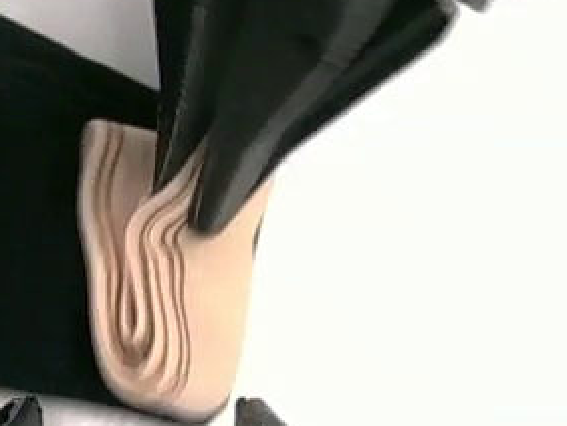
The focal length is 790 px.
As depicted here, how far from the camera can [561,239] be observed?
0.988 ft

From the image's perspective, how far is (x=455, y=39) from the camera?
0.944 ft

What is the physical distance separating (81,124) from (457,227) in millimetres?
135

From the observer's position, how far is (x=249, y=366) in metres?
0.224

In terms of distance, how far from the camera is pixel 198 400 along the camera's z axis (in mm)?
191

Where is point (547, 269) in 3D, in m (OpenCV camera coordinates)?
(0.094, 0.021, 0.295)

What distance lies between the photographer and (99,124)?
198 millimetres

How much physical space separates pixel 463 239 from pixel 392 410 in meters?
0.065

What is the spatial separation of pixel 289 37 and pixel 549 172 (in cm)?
19.3

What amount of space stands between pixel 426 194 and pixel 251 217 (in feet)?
0.275

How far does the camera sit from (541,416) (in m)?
0.282

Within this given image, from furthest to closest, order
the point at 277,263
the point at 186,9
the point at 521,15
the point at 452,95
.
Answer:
the point at 521,15
the point at 452,95
the point at 277,263
the point at 186,9

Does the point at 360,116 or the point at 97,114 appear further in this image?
the point at 360,116

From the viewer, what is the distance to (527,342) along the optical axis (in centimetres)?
28.4

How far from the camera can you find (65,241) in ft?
0.641

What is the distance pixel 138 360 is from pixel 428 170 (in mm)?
132

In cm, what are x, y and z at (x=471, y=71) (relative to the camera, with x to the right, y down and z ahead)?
(6.4, -4.9, 28.9)

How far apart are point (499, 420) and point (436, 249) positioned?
0.062 meters

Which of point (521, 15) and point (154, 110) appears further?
point (521, 15)

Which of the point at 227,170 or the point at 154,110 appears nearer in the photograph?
the point at 227,170

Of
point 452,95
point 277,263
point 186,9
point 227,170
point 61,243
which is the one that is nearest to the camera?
point 186,9

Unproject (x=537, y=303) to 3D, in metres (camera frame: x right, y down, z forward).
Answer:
(0.089, 0.033, 0.290)

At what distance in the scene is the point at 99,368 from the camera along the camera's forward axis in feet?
0.641
